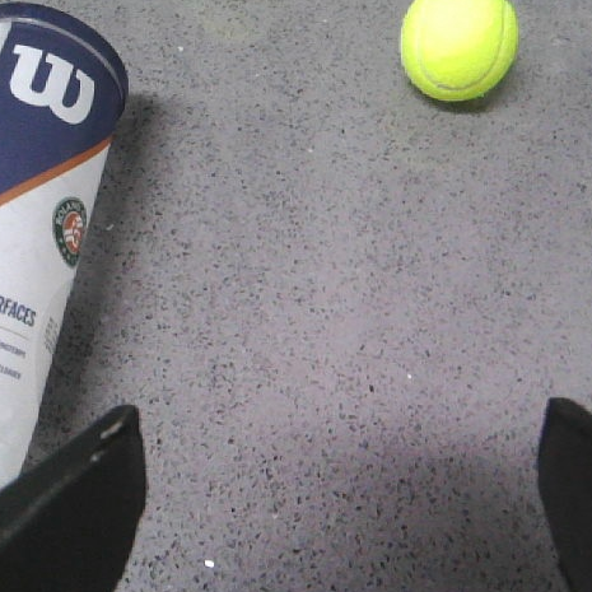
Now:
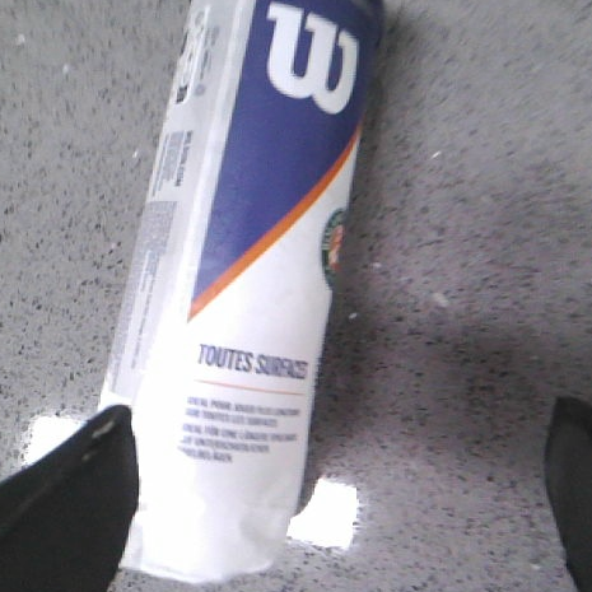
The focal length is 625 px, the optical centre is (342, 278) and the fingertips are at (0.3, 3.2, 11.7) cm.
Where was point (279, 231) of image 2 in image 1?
[9, 196]
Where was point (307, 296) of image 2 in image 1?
[37, 254]
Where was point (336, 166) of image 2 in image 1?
[72, 161]
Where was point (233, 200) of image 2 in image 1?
out of view
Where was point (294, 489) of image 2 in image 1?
[18, 428]
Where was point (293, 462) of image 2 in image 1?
[16, 398]
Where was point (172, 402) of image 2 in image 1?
out of view
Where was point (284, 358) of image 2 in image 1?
[8, 299]
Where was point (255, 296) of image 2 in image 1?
out of view
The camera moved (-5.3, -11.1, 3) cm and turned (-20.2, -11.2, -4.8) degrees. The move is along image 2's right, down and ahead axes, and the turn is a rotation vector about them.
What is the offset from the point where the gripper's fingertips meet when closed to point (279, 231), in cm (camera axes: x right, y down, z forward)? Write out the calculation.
Match in image 1: (9, 196)
Lens distortion: small
Corrected for the turn = (9, 196) rotated by (20.2, 11.2, 4.8) degrees = (142, -57)
Parallax in y = -57 - 231 = -288 px
Pixels from centre = -57 - 278 = -335 px
Depth = (focal length · move down - pixels from centre · move ahead) / parallax = (625 · (-11.1) - (-335) · 3) / (-288) = (-6937.5 - (-1005)) / (-288) = -5932.5 / (-288) = 20.6 cm
Right of the camera = (x - centre x) · depth / focal length = (279 - 342) · 20.6 / 625 = -2.1 cm
Down from the camera = (y - centre y) · depth / focal length = (231 - 278) · 20.6 / 625 = -1.5 cm
Offset = (right, down, depth) - fingertips = (-2.1, -1.5, 20.6) - (0.3, 3.2, 11.7) = (-2.4, -4.7, 8.9) cm
Is that point where the fingertips would close? no
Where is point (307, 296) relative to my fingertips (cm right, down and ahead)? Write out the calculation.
Match in image 1: (37, 254)
Lens distortion: small
Corrected for the turn = (37, 254) rotated by (20.2, 11.2, 4.8) degrees = (171, 9)
Parallax in y = 9 - 296 = -287 px
Pixels from centre = 9 - 278 = -269 px
Depth = (focal length · move down - pixels from centre · move ahead) / parallax = (625 · (-11.1) - (-269) · 3) / (-287) = (-6937.5 - (-807)) / (-287) = -6130.5 / (-287) = 21.4 cm
Right of the camera = (x - centre x) · depth / focal length = (307 - 342) · 21.4 / 625 = -1.2 cm
Down from the camera = (y - centre y) · depth / focal length = (296 - 278) · 21.4 / 625 = 0.6 cm
Offset = (right, down, depth) - fingertips = (-1.2, 0.6, 21.4) - (0.3, 3.2, 11.7) = (-1.5, -2.6, 9.7) cm
Is that point where the fingertips would close? no
